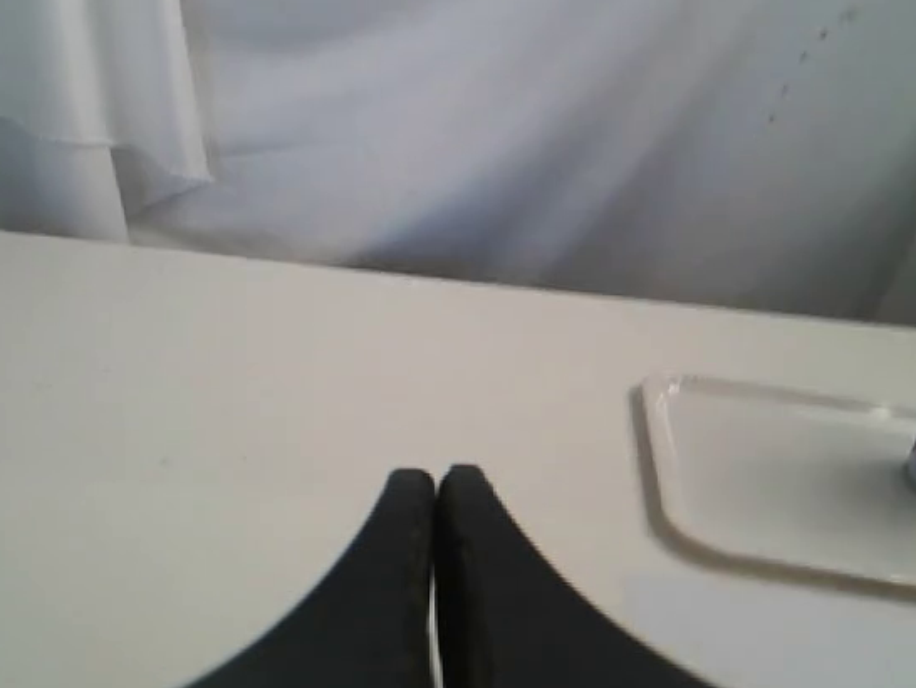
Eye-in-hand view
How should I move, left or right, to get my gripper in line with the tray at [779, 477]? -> The answer is right.
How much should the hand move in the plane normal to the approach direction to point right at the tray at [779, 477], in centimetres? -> Move 20.7 cm right and 18.1 cm down.
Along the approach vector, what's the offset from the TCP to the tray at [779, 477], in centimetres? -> Still 33.8 cm.
